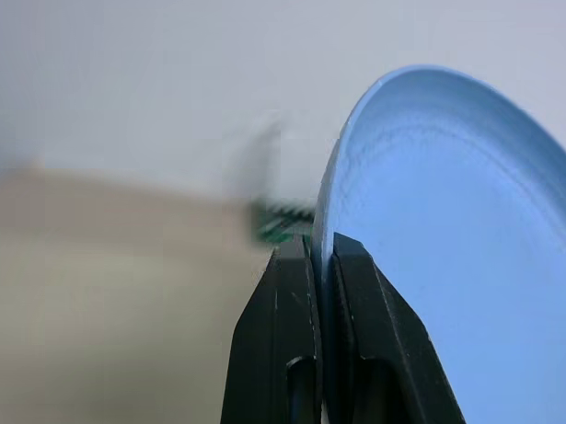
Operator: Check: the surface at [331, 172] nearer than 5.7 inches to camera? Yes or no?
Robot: yes
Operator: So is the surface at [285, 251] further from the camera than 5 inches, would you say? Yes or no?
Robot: no
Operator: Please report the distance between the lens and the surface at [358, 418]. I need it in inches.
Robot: 2.5 inches
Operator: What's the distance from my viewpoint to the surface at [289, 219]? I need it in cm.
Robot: 57.3 centimetres
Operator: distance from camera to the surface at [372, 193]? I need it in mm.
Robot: 133 millimetres
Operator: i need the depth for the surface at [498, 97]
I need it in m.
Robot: 0.174 metres
